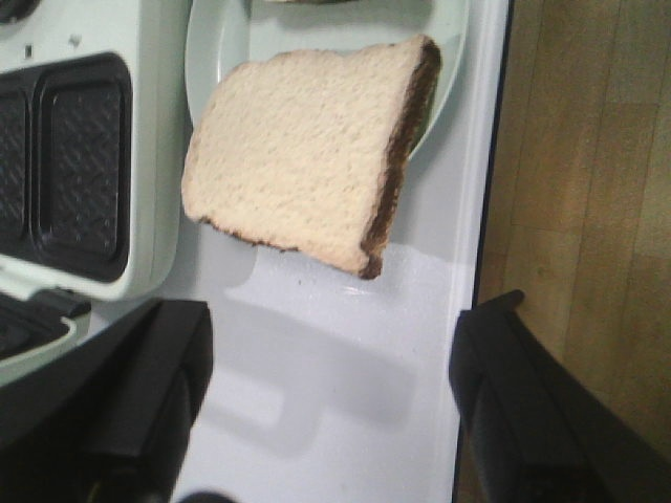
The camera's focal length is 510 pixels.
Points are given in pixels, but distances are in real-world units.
- Euclidean distance the spot at pixel (x=44, y=289) to the spot at pixel (x=356, y=218): 25 centimeters
- depth at the spot at pixel (x=482, y=181): 25 centimeters
- nearer item, the spot at pixel (x=44, y=289) vs the spot at pixel (x=356, y=218): the spot at pixel (x=356, y=218)
- the spot at pixel (x=367, y=39) camera depth: 27 centimeters
